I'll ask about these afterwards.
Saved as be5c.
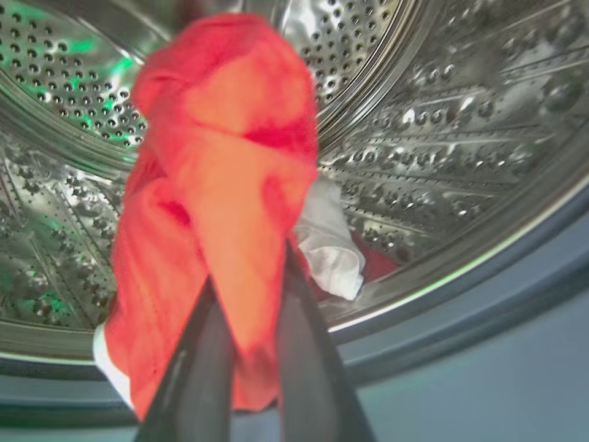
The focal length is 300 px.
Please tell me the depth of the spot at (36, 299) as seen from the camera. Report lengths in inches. 6.6 in
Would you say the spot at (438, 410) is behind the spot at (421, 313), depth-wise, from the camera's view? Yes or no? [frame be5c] No
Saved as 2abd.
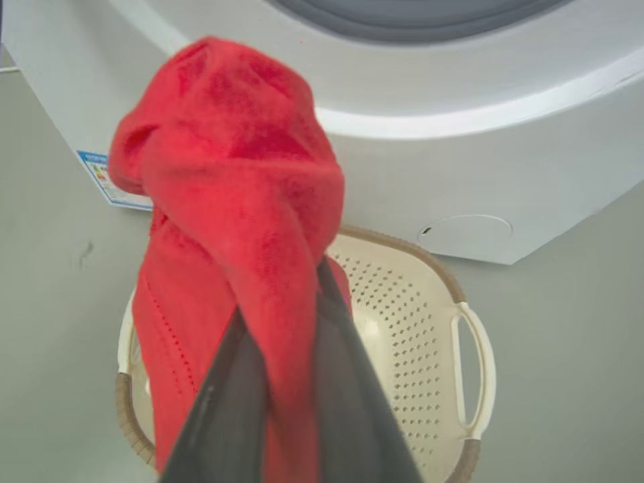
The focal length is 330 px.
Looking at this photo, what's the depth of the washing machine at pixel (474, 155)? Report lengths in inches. 12.8 in
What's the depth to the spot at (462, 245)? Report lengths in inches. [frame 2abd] 19.1 in
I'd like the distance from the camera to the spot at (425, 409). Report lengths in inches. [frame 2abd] 13.2 in
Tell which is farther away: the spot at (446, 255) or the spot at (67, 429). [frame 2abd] The spot at (446, 255)
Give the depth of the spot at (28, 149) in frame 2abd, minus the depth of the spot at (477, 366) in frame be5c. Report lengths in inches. 14.7 in
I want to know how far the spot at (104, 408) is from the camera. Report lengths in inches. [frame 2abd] 14.5 in
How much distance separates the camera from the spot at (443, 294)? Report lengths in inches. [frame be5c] 6.9 in
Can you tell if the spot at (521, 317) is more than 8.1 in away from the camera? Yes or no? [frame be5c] No
